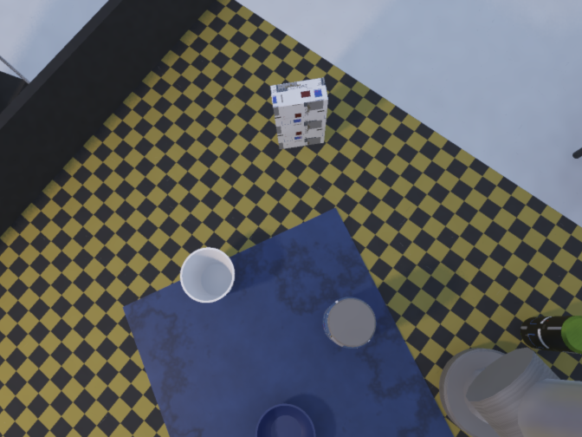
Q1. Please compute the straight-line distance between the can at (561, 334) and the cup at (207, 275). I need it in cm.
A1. ~56.3cm

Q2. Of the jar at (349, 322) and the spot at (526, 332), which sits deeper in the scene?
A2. The spot at (526, 332)

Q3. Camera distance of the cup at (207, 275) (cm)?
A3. ~81.6cm

